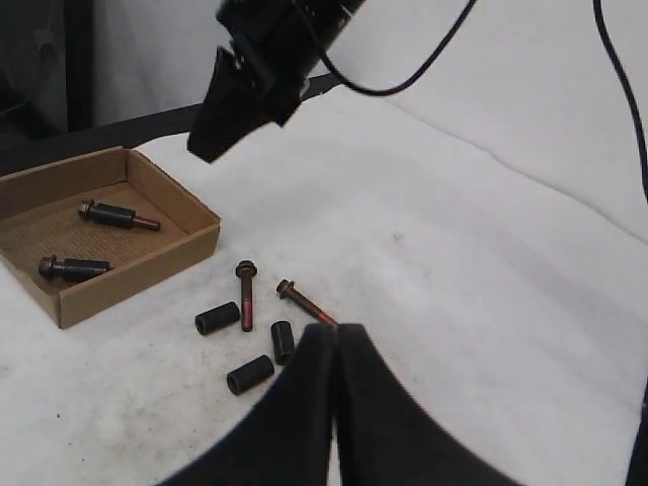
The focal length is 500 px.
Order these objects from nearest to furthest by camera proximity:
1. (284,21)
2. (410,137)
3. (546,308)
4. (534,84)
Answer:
(284,21), (546,308), (534,84), (410,137)

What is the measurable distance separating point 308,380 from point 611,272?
0.674 meters

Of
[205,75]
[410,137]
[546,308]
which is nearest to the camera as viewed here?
[546,308]

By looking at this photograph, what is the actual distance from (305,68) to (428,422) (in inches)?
11.40

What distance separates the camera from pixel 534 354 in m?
0.496

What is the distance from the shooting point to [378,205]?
645 mm

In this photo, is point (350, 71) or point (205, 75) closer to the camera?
point (350, 71)

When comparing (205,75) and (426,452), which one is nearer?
(426,452)

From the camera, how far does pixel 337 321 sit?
18.42 inches

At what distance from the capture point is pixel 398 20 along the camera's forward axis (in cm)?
81.1

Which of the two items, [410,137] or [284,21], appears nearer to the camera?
[284,21]

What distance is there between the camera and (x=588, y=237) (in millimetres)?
712

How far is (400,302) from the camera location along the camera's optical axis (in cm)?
50.9

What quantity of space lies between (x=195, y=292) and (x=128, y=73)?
43.04 inches

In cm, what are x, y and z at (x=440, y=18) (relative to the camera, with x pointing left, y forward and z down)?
(-17.6, 76.2, -30.7)

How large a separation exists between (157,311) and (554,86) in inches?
23.56

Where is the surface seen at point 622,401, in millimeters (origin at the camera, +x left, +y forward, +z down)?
(-280, 475, 170)

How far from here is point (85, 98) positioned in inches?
58.83

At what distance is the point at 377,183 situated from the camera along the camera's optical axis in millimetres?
686

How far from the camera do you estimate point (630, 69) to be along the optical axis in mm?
629

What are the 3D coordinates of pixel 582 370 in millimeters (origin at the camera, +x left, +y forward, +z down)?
(-253, 496, 146)

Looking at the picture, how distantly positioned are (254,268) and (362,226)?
170 mm

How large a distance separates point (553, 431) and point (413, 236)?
255mm
